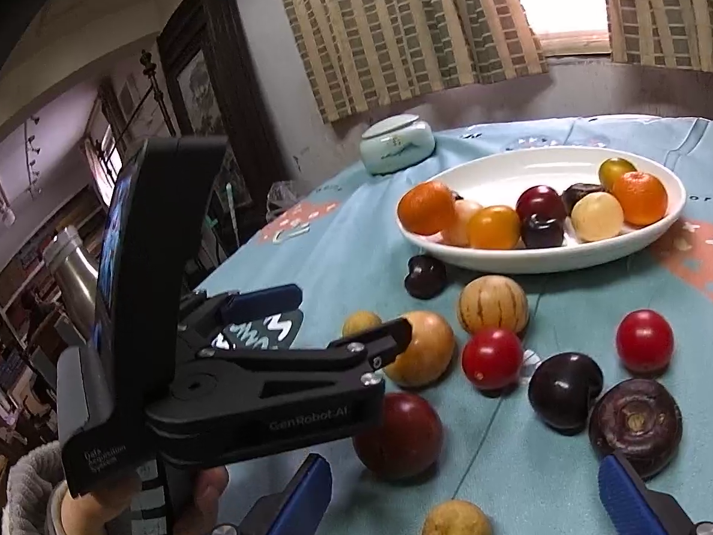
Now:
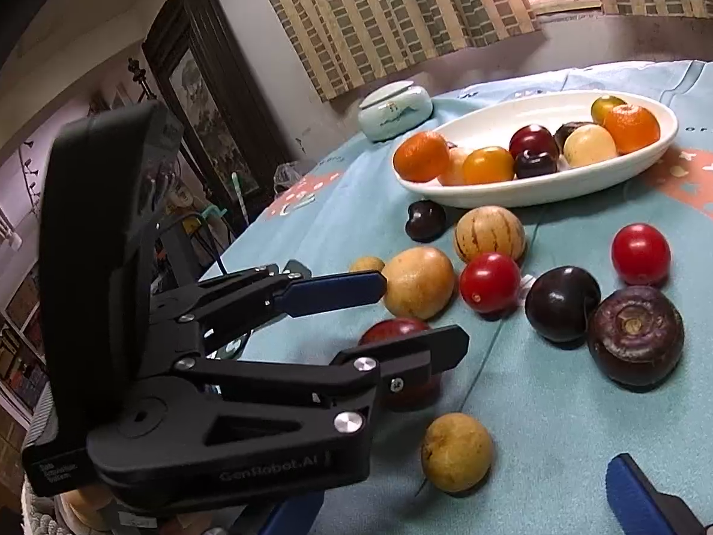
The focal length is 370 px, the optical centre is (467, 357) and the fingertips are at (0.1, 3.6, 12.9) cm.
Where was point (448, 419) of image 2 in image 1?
[451, 507]
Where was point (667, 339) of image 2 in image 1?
[667, 437]
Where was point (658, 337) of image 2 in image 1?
[659, 434]
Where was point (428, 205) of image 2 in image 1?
[430, 261]
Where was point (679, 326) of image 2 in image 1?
[678, 423]
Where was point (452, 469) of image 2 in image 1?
out of view
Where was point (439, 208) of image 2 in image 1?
[440, 265]
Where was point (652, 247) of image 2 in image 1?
[657, 336]
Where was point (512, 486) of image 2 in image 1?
out of view
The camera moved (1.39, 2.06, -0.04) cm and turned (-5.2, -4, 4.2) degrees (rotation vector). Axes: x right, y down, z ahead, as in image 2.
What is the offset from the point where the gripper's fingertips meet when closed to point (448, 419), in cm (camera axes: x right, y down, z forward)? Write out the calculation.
In image 1: (451, 507)
Lens distortion: too large to triangulate
Depth by eye ≈ 13.2 cm
Right of the camera = (x - centre x) × depth / focal length = (448 - 467) × 13.2 / 370 = -0.7 cm
Down from the camera = (y - centre y) × depth / focal length = (419 - 357) × 13.2 / 370 = 2.2 cm
From the fingertips = (right, down, depth) - fingertips = (-0.7, 2.2, 13.2) - (0.1, 3.6, 12.9) = (-0.8, -1.4, 0.3) cm
Between the fingers? maybe
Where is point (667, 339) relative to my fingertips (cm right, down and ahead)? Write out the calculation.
In image 1: (667, 437)
Lens distortion: too large to triangulate
Depth by eye ≈ 12.6 cm
Right of the camera ≈ 7.6 cm
Down from the camera ≈ -0.7 cm
From the fingertips = (right, down, depth) - fingertips = (7.6, -0.7, 12.6) - (0.1, 3.6, 12.9) = (7.5, -4.3, -0.3) cm
Between the fingers? no
